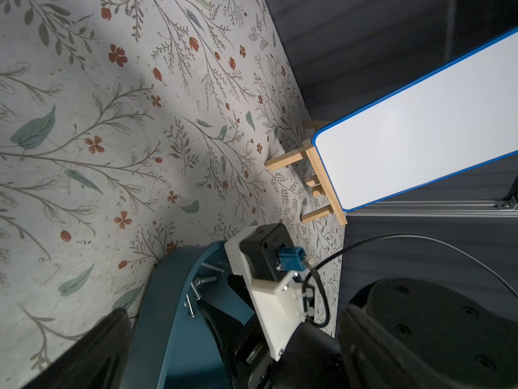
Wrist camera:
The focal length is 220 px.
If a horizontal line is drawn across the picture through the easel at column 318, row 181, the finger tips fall below it.
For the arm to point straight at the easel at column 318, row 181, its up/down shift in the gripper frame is 7.2 cm down.
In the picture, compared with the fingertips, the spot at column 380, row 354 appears lower.
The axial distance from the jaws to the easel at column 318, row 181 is 30.1 cm.
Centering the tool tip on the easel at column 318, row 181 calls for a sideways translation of 15.8 cm right.
